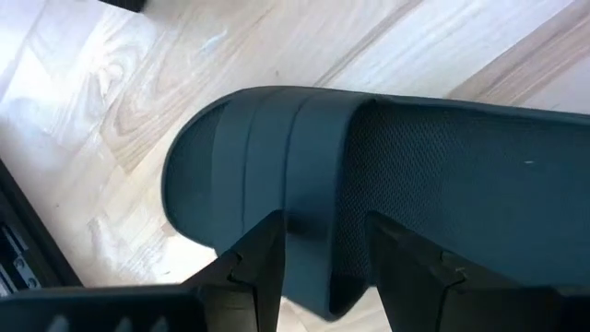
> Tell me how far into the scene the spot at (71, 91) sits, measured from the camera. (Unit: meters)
0.232 m
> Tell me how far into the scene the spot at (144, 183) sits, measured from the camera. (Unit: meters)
0.219 m
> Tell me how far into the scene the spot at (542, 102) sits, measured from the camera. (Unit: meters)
0.126 m
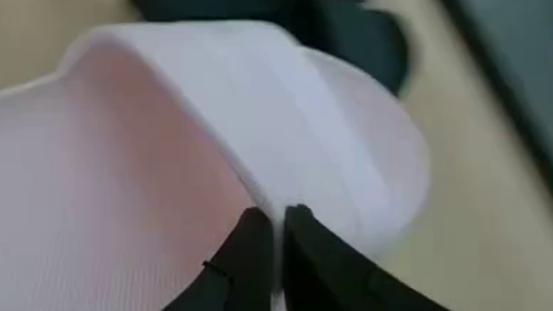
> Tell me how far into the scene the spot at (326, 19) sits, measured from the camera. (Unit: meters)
0.355 m
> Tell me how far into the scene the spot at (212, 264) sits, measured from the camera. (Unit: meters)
0.075 m
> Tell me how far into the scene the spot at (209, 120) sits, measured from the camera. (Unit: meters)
0.116 m
